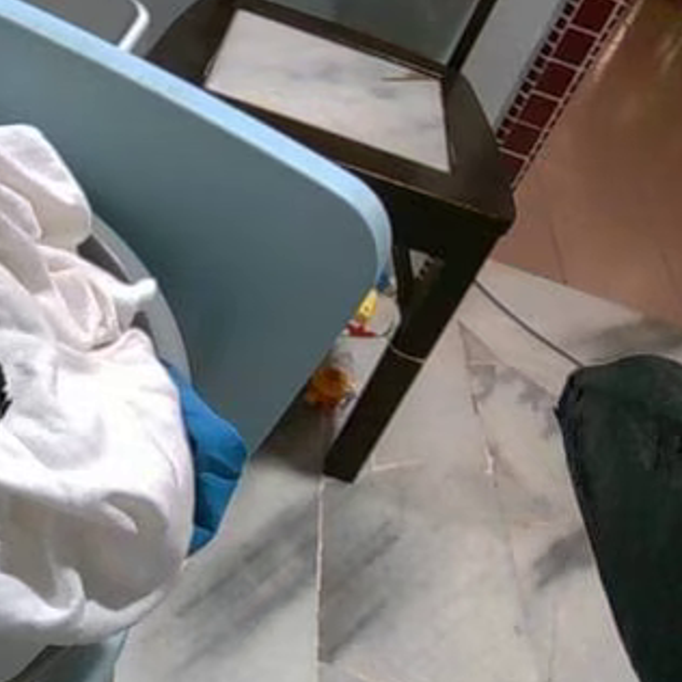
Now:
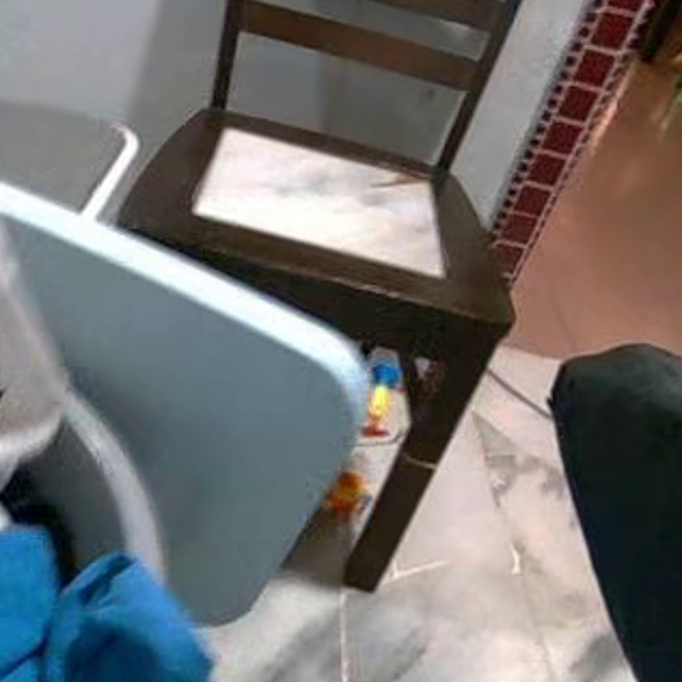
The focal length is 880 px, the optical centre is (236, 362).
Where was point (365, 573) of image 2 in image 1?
[345, 464]
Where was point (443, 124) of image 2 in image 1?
[458, 22]
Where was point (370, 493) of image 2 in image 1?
[354, 390]
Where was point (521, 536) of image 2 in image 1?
[496, 441]
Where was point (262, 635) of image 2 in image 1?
[244, 514]
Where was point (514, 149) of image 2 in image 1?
[525, 56]
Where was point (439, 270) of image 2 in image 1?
[444, 165]
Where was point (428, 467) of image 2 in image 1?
[416, 361]
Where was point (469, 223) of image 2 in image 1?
[477, 122]
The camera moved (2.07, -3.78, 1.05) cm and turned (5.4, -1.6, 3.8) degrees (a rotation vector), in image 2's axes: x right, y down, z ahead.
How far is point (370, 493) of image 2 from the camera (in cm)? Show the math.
In image 1: (354, 390)
Lens distortion: small
Corrected for the turn = (354, 390) rotated by (-5.4, 1.6, -3.8) degrees = (384, 465)
Disparity in y = 465 - 493 = -28 px
Pixels from centre = 465 - 362 = 103 px
Depth = (focal length * move down - pixels from centre * move ahead) / disparity = (880 * (-3.78) - 103 * 1.05) / (-28) = (-3326.4 - 108.15) / (-28) = -3434.55 / (-28) = 122.7 cm
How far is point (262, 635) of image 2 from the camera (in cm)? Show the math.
In image 1: (244, 514)
Lens distortion: small
Corrected for the turn = (244, 514) rotated by (-5.4, 1.6, -3.8) degrees = (282, 599)
Disparity in y = 599 - 635 = -36 px
Pixels from centre = 599 - 362 = 237 px
Depth = (focal length * move down - pixels from centre * move ahead) / disparity = (880 * (-3.78) - 237 * 1.05) / (-36) = (-3326.4 - 248.85) / (-36) = -3575.25 / (-36) = 99.3 cm
